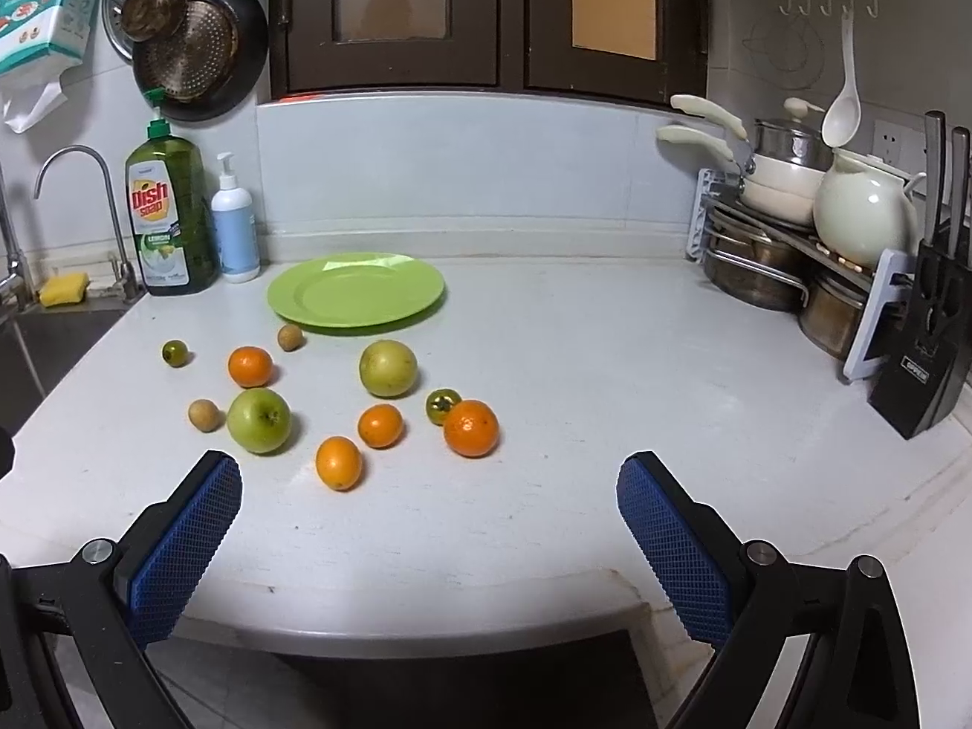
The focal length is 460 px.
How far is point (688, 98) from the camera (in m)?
0.55
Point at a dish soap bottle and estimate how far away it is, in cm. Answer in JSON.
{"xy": [164, 169], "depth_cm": 51.0}
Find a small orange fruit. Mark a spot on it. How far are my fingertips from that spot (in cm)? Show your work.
Where the fingertips would meet: pixel (432, 443), depth: about 12.9 cm
Small orange fruit: pixel (470, 428), depth: about 31.8 cm
Ahead = object depth - fingertip depth = 31.8 - 12.9 = 18.9 cm
Right of the fingertips: about 2.8 cm
Down from the fingertips: about 4.2 cm
Total distance = sqrt(ahead^2 + right^2 + down^2) = sqrt(18.9^2 + 2.8^2 + 4.2^2) = 19.6 cm
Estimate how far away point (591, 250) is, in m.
0.72
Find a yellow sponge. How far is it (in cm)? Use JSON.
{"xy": [61, 290], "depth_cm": 60.1}
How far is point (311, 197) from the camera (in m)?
0.67
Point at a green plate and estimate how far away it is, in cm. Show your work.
Pixel: (350, 290)
Edges: (267, 293), (444, 287)
Size in the image = sqrt((444 - 267)^2 + (293 - 287)^2) = 177 px
Physical size: about 22.2 cm
Depth = focal length * physical size / size in the image = 460 * 22.2 / 177 = 57.7 cm
